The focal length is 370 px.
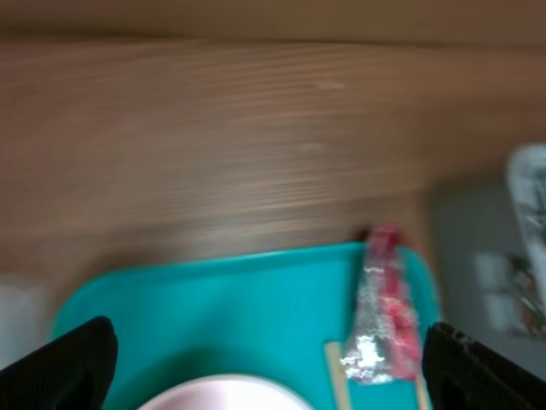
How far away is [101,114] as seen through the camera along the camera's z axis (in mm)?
305

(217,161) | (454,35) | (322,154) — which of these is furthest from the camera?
(454,35)

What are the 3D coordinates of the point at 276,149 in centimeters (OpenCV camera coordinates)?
(0.4, -5.0, 33.6)

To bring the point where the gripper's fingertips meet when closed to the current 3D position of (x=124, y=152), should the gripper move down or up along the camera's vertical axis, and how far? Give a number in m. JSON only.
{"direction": "up", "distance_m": 0.077}

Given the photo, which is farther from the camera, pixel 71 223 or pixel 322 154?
pixel 322 154

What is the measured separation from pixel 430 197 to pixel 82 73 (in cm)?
32.3

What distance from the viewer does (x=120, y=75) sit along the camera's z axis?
31.4 centimetres

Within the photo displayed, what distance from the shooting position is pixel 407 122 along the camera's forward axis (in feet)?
1.233

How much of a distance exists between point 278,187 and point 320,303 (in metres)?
0.107

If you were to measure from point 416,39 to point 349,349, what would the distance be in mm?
304

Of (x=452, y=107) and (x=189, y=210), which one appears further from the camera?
(x=452, y=107)

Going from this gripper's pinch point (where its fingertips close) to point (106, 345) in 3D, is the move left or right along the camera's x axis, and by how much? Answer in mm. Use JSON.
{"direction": "left", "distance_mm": 40}

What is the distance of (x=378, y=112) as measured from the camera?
1.212 ft

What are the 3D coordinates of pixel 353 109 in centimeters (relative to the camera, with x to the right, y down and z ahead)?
(7.9, -9.3, 36.3)

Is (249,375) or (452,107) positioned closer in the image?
(249,375)

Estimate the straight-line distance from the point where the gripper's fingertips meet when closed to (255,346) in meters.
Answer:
0.217

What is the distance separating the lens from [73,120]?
299 mm

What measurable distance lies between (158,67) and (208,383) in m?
0.260

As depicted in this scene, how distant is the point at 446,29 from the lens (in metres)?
0.360

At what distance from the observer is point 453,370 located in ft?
0.266

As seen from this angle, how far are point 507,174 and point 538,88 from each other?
24.1 centimetres

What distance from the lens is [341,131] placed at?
0.356 meters

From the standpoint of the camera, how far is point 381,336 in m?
0.294

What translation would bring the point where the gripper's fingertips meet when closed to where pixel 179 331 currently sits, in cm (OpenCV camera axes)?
(-7.1, 6.4, 18.9)

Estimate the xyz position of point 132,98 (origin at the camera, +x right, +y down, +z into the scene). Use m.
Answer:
(-0.119, -0.090, 0.313)

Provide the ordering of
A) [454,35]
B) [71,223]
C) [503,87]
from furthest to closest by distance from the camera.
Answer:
[503,87], [454,35], [71,223]

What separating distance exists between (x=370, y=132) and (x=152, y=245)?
0.747 feet
